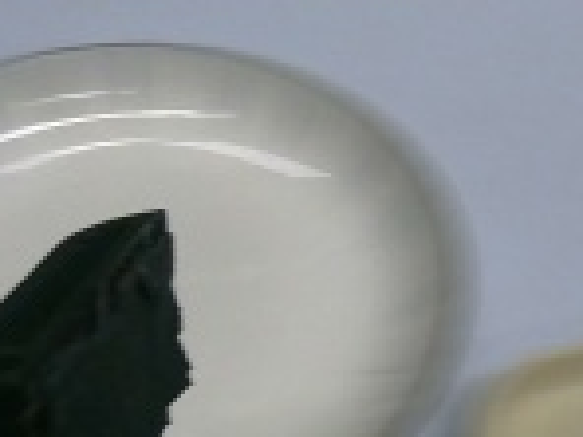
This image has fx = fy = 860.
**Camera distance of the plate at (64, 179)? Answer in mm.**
286

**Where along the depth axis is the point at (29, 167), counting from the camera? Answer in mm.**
285

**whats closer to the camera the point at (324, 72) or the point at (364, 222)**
point at (364, 222)

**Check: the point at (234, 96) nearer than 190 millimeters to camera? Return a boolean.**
False

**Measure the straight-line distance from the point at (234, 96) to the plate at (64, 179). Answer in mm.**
62

